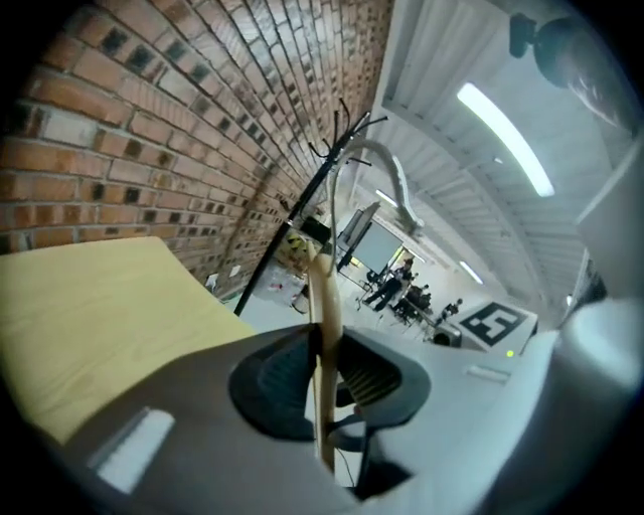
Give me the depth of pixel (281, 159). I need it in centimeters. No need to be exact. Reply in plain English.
Close to 72 cm.
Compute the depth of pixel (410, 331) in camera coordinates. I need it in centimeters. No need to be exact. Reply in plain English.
I'd say 346 cm.
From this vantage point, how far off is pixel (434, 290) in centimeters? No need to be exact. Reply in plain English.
386 cm.
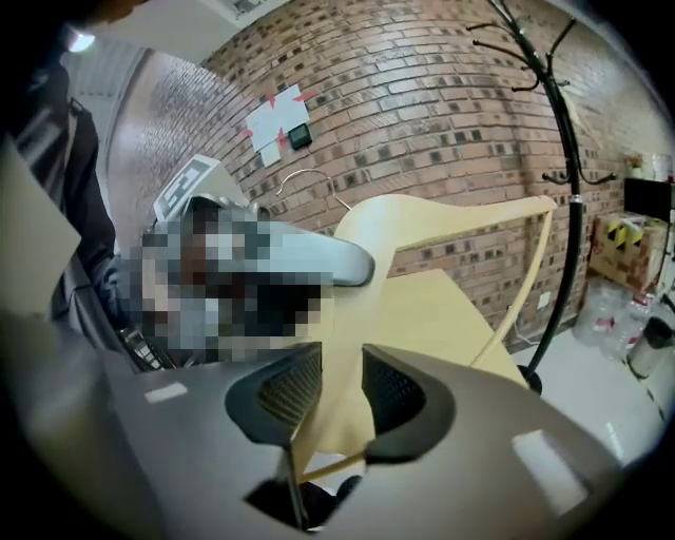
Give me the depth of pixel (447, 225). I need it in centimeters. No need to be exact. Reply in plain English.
Close to 11 cm.
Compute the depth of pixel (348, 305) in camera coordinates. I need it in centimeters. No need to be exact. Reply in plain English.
I'd say 11 cm.
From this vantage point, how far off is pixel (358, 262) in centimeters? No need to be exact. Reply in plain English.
10 cm.
